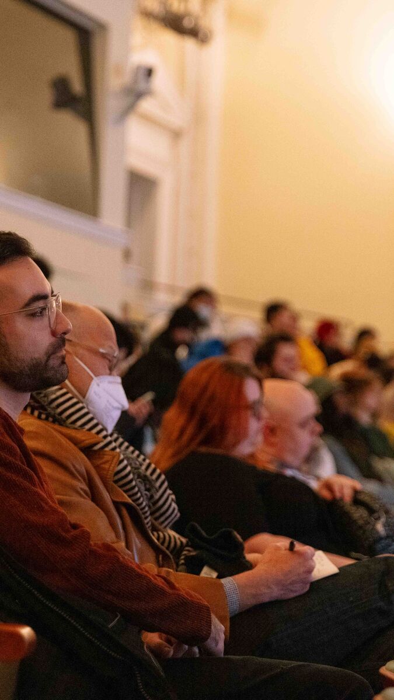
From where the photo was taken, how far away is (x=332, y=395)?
4938mm

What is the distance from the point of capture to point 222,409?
2631mm

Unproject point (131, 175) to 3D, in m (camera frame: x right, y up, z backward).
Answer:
(-0.89, 2.35, -11.91)

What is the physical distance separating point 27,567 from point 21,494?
0.12m

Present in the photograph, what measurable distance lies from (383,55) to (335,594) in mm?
11102

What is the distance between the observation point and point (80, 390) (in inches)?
81.6

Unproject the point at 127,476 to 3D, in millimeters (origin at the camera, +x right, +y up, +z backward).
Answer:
(-154, -281, -1960)

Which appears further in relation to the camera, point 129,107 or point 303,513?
point 129,107

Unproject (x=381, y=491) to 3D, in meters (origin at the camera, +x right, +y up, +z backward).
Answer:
(0.84, -0.65, -4.05)

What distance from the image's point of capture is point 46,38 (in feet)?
20.0

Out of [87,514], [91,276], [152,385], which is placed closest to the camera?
[87,514]

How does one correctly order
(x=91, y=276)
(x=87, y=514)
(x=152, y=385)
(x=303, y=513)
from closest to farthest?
(x=87, y=514) → (x=303, y=513) → (x=152, y=385) → (x=91, y=276)

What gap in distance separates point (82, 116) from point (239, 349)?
240 cm

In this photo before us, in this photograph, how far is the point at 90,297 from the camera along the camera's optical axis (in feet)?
21.4

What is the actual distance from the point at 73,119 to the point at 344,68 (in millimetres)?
6625

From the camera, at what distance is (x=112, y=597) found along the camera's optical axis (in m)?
1.46

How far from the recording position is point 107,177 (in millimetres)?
6730

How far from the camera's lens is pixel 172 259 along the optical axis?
11.9 meters

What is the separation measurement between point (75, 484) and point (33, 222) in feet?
14.6

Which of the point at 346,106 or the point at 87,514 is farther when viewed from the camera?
the point at 346,106

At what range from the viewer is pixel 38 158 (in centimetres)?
611

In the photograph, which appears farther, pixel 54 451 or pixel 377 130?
pixel 377 130

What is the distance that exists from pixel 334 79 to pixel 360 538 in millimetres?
10366
